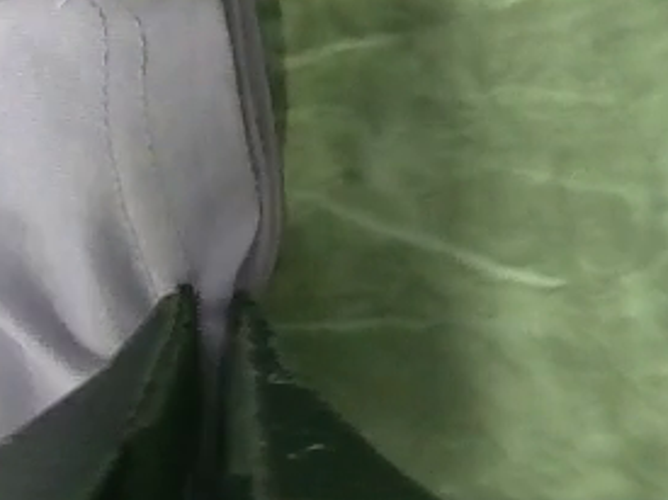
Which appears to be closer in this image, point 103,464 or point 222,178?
point 103,464

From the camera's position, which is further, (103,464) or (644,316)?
(644,316)

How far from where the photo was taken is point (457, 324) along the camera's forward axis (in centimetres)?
14.6

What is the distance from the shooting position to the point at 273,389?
4.10 inches

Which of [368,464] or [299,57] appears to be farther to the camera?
[299,57]

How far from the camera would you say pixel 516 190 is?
0.141 metres

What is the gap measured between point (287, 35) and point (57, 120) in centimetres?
3.9

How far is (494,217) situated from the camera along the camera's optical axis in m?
0.142

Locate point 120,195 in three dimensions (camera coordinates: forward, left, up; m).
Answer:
(0.149, 0.034, 0.009)

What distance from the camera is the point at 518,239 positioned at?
0.466 feet

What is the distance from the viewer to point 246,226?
14.9cm

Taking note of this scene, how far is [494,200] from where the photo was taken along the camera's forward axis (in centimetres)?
14.2

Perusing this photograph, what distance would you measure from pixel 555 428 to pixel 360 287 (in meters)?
0.036

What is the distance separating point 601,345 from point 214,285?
59mm

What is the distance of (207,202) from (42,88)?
0.032 meters

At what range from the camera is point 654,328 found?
0.461ft

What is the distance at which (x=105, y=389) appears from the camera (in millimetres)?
102

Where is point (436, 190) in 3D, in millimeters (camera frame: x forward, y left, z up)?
(143, -15, 9)

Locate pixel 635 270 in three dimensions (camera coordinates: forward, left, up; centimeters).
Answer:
(13.9, -4.3, -0.3)

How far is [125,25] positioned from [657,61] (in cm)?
7.7
